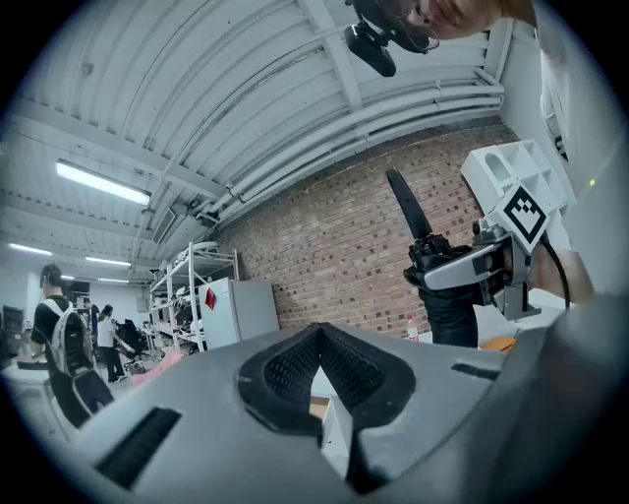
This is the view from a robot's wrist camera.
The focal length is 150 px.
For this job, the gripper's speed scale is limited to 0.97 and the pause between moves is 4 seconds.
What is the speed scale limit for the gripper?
The gripper's speed scale is limited to 0.97.

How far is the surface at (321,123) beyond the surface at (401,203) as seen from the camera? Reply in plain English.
Around 3.9 feet, I think.

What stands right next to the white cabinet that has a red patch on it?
White metal shelving.

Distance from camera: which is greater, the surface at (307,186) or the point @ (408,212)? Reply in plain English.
The surface at (307,186) lies farther out.

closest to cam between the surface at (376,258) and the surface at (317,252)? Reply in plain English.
The surface at (376,258) is in front.

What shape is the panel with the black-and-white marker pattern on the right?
It is square, tilted so that it looks like a diamond.

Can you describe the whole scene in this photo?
A fisheye view shows an indoor workspace with a white beamed ceiling, a brick wall, metal shelving and a white cabinet. Dark gripper fingers are in the foreground, with another gripper device carrying a black-and-white marker on the right. A person wearing headgear leans in at the top, and other people stand in the background on the left.

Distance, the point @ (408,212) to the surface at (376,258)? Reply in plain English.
Best guess: 3.6 feet.

